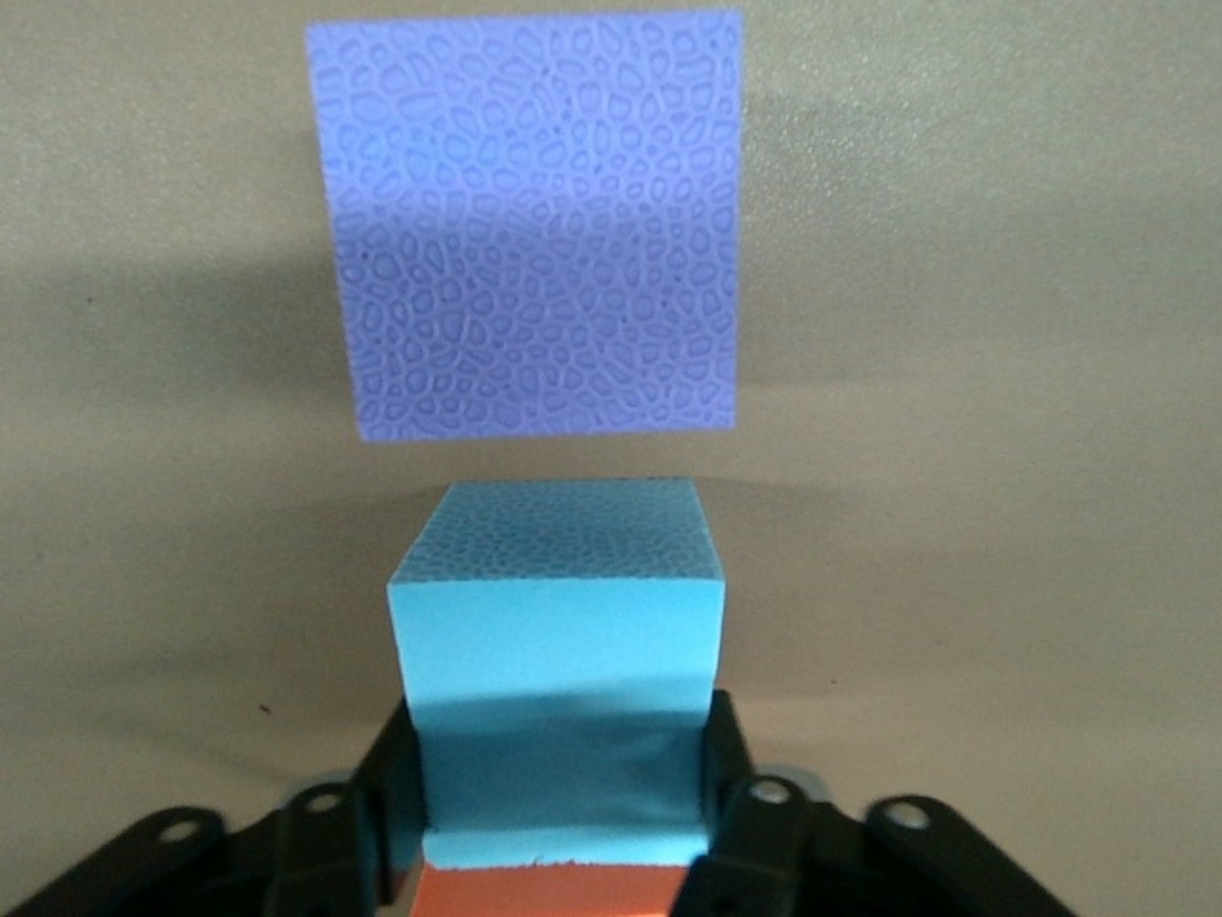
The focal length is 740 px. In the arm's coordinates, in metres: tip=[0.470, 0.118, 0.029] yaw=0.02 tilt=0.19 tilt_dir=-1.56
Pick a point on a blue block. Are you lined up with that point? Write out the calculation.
Blue block: at (554, 591)
Going straight down, the gripper lands at: (567, 730)
Offset right in the picture: about 0.000 m
Offset up in the picture: about 0.045 m
Picture right, in the arm's axes = (cos(yaw), sin(yaw)) = (cos(0.02), sin(0.02)) = (1.000, 0.020)
Picture up, in the arm's axes = (-sin(yaw), cos(yaw)) = (-0.020, 1.000)
Move = offset right * picture right + offset up * picture up = 0.000 * (1.000, 0.020) + 0.045 * (-0.020, 1.000) = (-0.001, 0.045) m
Goal = tip + move = (0.470, 0.118) + (-0.001, 0.045) = (0.469, 0.163) m
Distance to move = sqrt((-0.001)^2 + 0.045^2) = 0.045 m
Lined up (within 0.02 m)? 0.045 >= 0.02, so no
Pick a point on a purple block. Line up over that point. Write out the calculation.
Purple block: at (535, 220)
Going straight down, the gripper lands at: (567, 730)
Offset right in the picture: about 0.000 m
Offset up in the picture: about 0.107 m
Picture right, in the arm's axes = (cos(yaw), sin(yaw)) = (cos(0.02), sin(0.02)) = (1.000, 0.020)
Picture up, in the arm's axes = (-sin(yaw), cos(yaw)) = (-0.020, 1.000)
Move = offset right * picture right + offset up * picture up = 0.000 * (1.000, 0.020) + 0.107 * (-0.020, 1.000) = (-0.002, 0.107) m
Goal = tip + move = (0.470, 0.118) + (-0.002, 0.107) = (0.468, 0.225) m
Distance to move = sqrt((-0.002)^2 + 0.107^2) = 0.107 m
Already lined up (within 0.02 m)? 0.107 >= 0.02, so no
